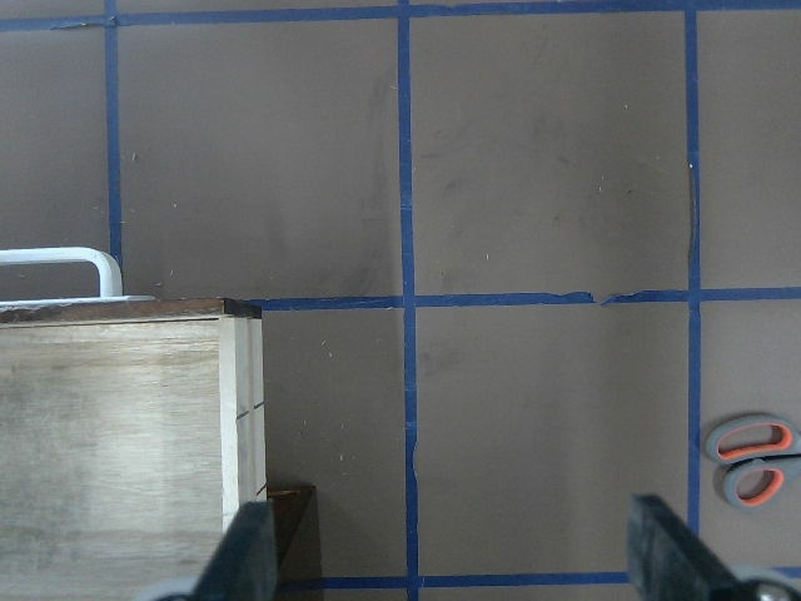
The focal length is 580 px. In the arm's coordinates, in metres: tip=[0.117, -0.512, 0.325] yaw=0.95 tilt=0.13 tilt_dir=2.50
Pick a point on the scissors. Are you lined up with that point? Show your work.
Scissors: at (774, 457)
Going straight down, the gripper lands at: (420, 382)
Gap right in the picture ≈ 0.295 m
Gap up in the picture ≈ -0.069 m
Picture right, in the arm's axes = (cos(yaw), sin(yaw)) = (cos(0.95), sin(0.95)) = (0.582, 0.813)
Picture up, in the arm's axes = (-sin(yaw), cos(yaw)) = (-0.813, 0.582)
Move = gap right × picture right + gap up × picture up = 0.295 × (0.582, 0.813) + (-0.069) × (-0.813, 0.582) = (0.228, 0.200) m
Target = tip + move = (0.117, -0.512) + (0.228, 0.200) = (0.345, -0.312) m
Distance to move = √(0.228² + 0.200²) = 0.303 m
Lined up (within 0.02 m)? 0.303 ≥ 0.02, so no
